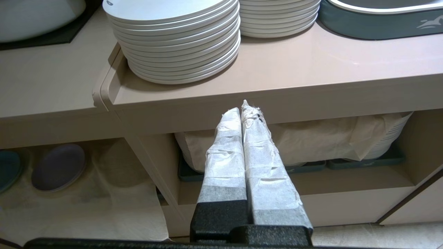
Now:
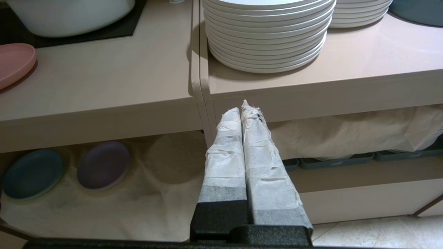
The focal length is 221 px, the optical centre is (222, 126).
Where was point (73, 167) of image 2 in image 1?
[31, 168]
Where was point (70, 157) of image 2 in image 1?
[29, 158]
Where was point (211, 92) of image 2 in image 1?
[113, 102]
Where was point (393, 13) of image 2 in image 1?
[322, 23]
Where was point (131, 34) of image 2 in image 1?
[69, 41]
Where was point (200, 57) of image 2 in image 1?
[111, 69]
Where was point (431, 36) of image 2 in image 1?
[347, 49]
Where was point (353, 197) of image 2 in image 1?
[306, 205]
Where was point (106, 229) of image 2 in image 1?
[57, 230]
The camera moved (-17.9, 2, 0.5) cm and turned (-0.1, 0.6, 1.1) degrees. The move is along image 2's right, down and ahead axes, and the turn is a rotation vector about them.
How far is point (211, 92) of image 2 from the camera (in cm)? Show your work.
Match in image 1: (113, 102)
Lens distortion: small
Corrected for the turn = (113, 102) rotated by (0.1, -0.6, -1.1) degrees = (110, 104)
Disparity in x = 110 - 211 = -101 px
Pixels from centre = 110 - 222 = -112 px
Depth = (focal length * move right - pixels from centre * move ahead) / disparity = (221 * (-17.9) - (-112) * 0.5) / (-101) = (-3955.9 - (-56)) / (-101) = -3899.9 / (-101) = 38.6 cm
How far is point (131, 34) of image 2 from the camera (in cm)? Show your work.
Match in image 1: (69, 41)
Lens distortion: small
Corrected for the turn = (69, 41) rotated by (0.1, -0.6, -1.1) degrees = (64, 43)
Disparity in x = 64 - 131 = -67 px
Pixels from centre = 64 - 222 = -158 px
Depth = (focal length * move right - pixels from centre * move ahead) / disparity = (221 * (-17.9) - (-158) * 0.5) / (-67) = (-3955.9 - (-79)) / (-67) = -3876.9 / (-67) = 57.9 cm
